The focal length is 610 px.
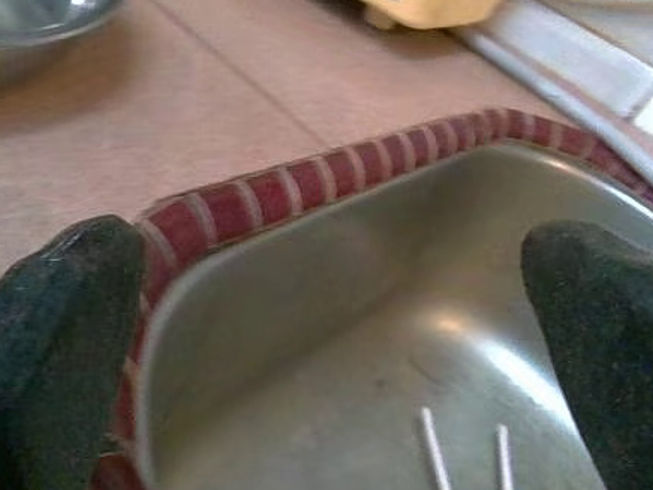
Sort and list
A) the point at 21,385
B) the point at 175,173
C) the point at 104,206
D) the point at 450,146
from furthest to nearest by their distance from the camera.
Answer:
the point at 450,146 → the point at 175,173 → the point at 104,206 → the point at 21,385

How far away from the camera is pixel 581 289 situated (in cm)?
8.6

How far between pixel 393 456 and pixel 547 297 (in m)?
0.252

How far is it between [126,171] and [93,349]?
10.3cm

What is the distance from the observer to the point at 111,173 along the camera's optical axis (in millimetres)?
167

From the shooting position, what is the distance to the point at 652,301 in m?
0.074

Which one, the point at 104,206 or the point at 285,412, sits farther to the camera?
the point at 285,412

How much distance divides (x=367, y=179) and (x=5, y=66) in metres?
0.131

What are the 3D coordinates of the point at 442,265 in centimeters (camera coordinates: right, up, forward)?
(6.7, -1.2, 35.7)

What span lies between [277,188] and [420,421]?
203 mm

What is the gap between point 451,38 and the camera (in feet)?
1.259

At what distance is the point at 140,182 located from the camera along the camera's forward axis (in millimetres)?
170

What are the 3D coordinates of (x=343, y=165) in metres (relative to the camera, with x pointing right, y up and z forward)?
(0.006, 0.030, 0.223)

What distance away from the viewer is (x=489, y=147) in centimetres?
31.4

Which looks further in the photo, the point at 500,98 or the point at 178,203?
the point at 500,98

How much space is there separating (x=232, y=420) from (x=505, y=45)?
1.019 ft

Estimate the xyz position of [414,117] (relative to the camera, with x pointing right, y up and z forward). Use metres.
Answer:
(0.040, 0.059, 0.275)

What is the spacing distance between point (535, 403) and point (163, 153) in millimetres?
290

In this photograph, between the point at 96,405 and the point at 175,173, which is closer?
the point at 96,405

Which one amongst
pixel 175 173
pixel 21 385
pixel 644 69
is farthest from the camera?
pixel 644 69

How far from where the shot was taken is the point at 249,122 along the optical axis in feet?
0.712

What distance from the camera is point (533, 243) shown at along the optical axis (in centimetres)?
10.1

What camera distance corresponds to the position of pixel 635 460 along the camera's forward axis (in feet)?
0.246
